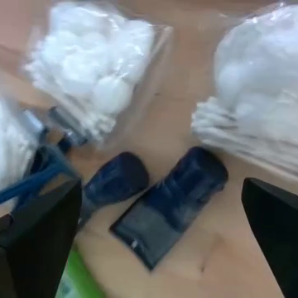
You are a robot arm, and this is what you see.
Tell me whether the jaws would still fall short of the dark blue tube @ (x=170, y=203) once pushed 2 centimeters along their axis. Yes
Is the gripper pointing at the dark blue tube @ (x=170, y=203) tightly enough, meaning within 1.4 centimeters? No
